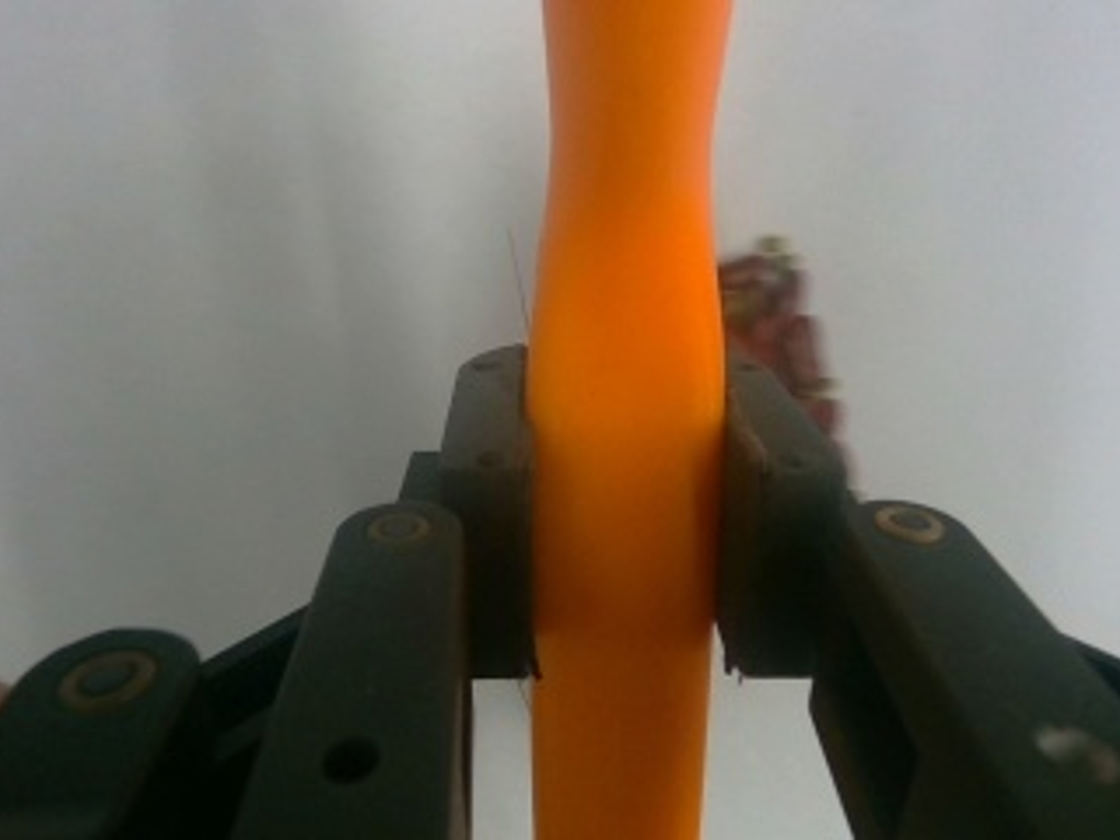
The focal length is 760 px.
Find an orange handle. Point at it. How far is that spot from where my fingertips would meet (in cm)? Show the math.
Where the fingertips would meet: pixel (611, 464), depth ~ 11.2 cm
Orange handle: pixel (628, 323), depth ~ 7.6 cm
Forward = object depth - fingertip depth = 7.6 - 11.2 = -3.6 cm
Right of the fingertips ~ -0.1 cm
Down from the fingertips ~ -1.6 cm
Total distance = sqrt(forward**2 + right**2 + down**2) = sqrt((-3.6)**2 + (-0.1)**2 + (-1.6)**2) = 3.9 cm
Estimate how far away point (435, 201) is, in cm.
16.5
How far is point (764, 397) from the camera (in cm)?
8.7
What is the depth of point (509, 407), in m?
0.084
